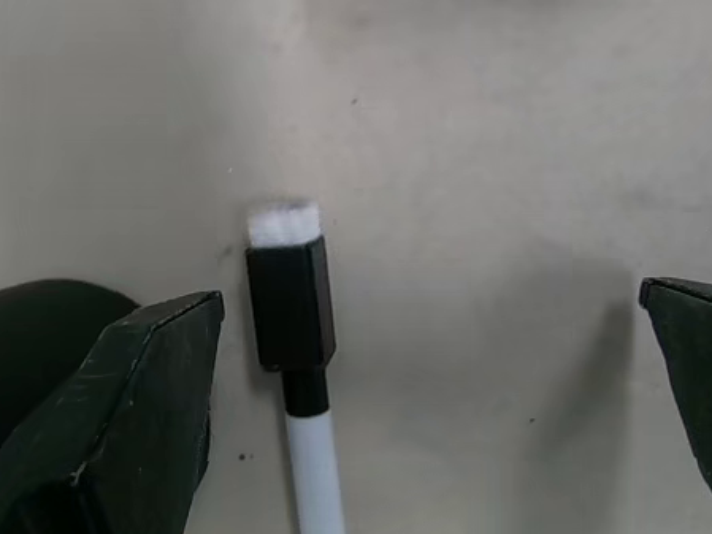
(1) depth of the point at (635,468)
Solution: 4.5 in.
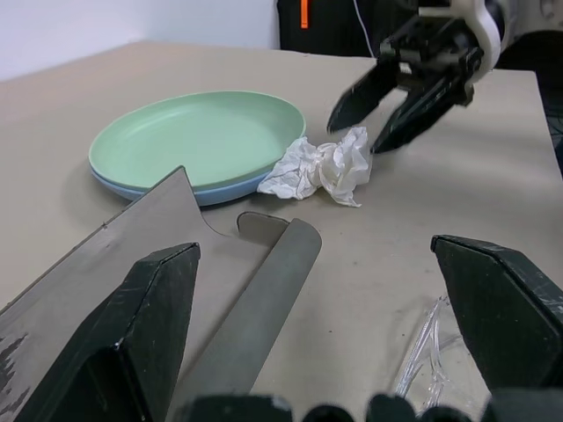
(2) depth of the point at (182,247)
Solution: 3.8 in.
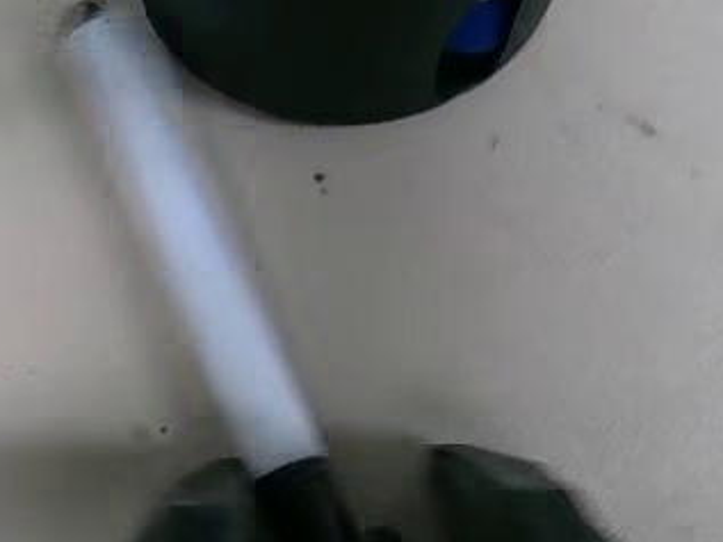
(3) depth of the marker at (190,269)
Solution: 4.3 in.
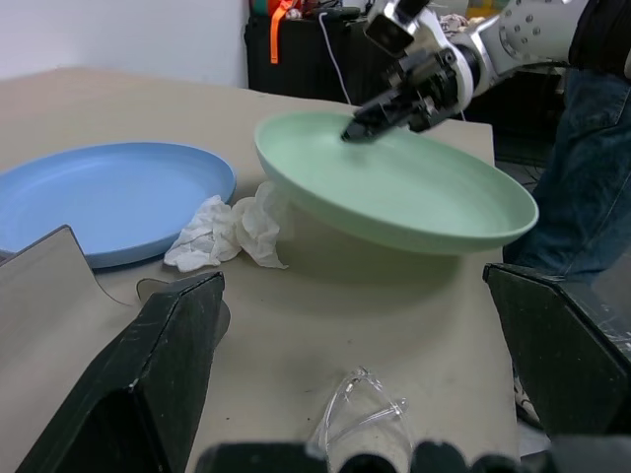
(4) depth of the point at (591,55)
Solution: 11.4 in.
